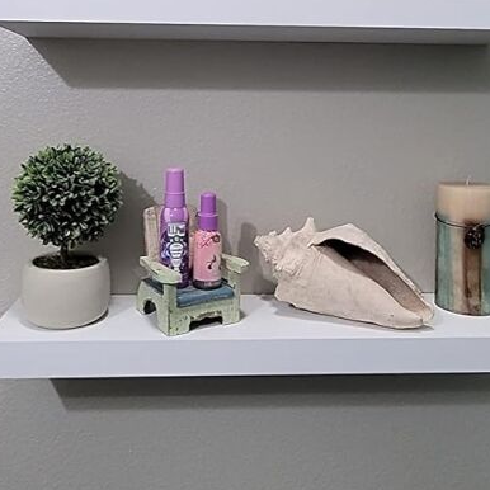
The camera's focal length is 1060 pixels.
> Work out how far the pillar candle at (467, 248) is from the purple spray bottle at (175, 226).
0.329m
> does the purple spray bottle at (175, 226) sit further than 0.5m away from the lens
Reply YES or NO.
YES
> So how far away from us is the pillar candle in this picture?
1.197m
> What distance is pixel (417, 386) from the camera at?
1.285m
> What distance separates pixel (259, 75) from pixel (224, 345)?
0.328m
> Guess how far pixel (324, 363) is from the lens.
1.131m
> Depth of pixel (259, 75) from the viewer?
1.267m
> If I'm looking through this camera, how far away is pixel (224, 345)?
1.120m
